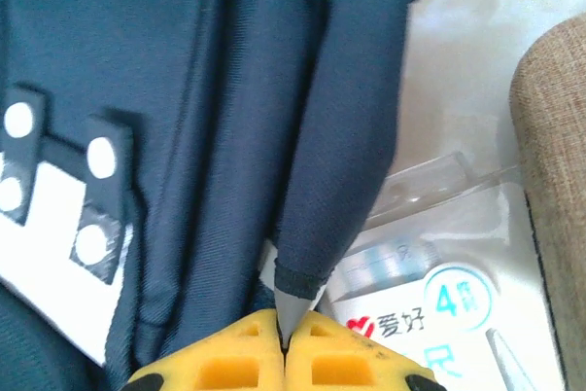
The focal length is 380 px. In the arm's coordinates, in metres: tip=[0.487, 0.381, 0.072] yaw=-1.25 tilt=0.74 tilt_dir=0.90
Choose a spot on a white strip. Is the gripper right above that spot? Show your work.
White strip: pixel (27, 256)
Going straight down, the gripper lands at: (351, 301)
Error right in the picture ≈ -0.133 m
Error up in the picture ≈ 0.017 m
Picture right, in the arm's axes = (cos(yaw), sin(yaw)) = (cos(-1.25), sin(-1.25)) = (0.315, -0.949)
Picture up, in the arm's axes = (-sin(yaw), cos(yaw)) = (0.949, 0.315)
Move = error right * picture right + error up * picture up = -0.133 * (0.315, -0.949) + 0.017 * (0.949, 0.315) = (-0.026, 0.132) m
New position = tip + move = (0.487, 0.381) + (-0.026, 0.132) = (0.461, 0.513) m
Length of the move = sqrt((-0.026)^2 + 0.132^2) = 0.135 m
Lined up (within 0.02 m)? 0.135 >= 0.02, so no
